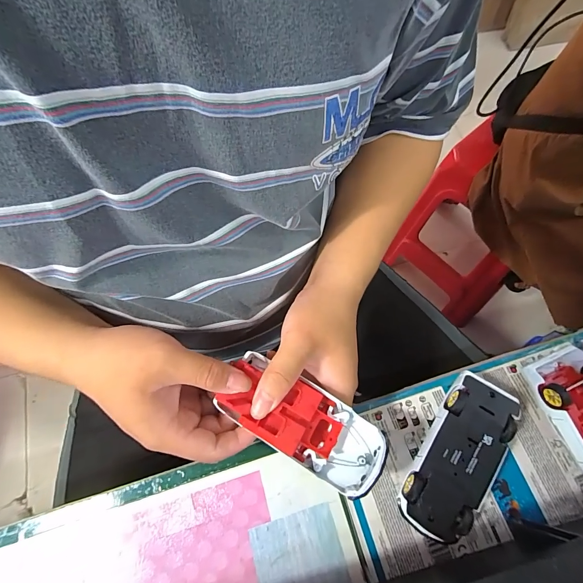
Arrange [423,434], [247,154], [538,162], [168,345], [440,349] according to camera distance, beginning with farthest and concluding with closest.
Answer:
1. [538,162]
2. [440,349]
3. [423,434]
4. [168,345]
5. [247,154]

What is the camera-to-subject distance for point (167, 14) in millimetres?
139

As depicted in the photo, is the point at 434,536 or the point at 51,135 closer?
the point at 51,135

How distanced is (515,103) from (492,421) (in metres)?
0.654

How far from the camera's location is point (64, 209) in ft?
0.610

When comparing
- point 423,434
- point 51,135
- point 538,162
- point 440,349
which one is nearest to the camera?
point 51,135

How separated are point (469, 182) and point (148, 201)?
763mm

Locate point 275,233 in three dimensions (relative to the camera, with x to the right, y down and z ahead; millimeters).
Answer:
(-13, -49, 280)

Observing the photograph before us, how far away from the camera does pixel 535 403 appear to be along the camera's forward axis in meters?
0.280

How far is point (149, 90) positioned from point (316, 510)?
31.1 cm

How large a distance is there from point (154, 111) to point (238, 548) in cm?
31.1

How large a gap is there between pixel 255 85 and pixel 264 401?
0.191 m

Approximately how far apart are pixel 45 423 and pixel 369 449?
1166mm

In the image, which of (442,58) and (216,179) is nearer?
(216,179)

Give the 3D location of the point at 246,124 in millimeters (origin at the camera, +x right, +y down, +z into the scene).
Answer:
(-24, -91, 184)

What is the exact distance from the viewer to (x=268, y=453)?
0.284m

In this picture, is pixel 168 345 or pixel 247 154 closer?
pixel 247 154

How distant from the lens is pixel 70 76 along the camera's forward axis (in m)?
0.149

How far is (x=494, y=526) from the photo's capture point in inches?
9.76

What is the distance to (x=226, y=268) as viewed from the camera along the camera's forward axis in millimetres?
272

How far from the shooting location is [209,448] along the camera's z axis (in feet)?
0.762

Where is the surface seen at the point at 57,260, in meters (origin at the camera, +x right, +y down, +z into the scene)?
(-0.147, -0.018, 0.213)

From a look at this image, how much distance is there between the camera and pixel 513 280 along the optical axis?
0.889m
